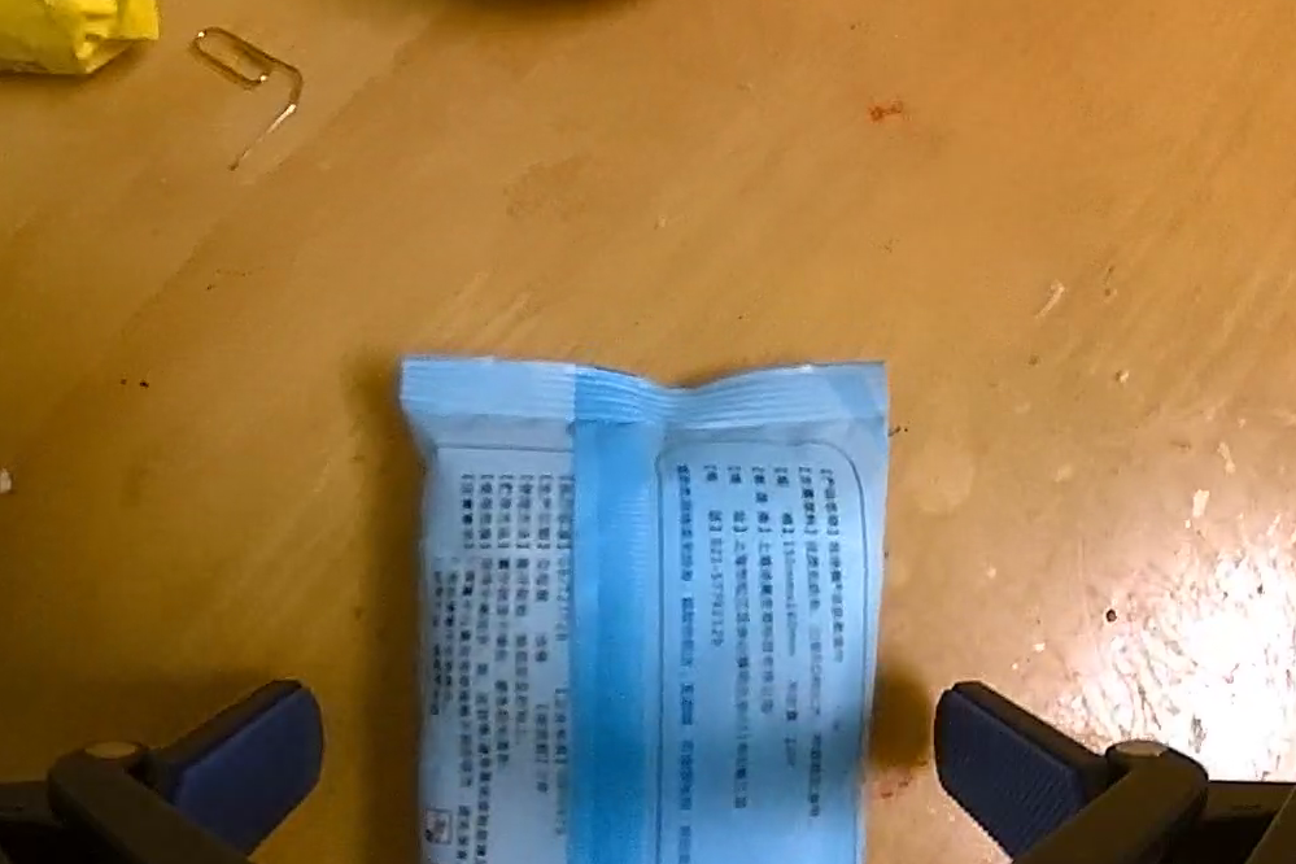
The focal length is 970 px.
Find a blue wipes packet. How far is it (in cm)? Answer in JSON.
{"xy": [649, 570], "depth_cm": 13.3}
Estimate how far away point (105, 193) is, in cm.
16.0
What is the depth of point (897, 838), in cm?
14.9
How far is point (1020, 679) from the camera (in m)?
0.154
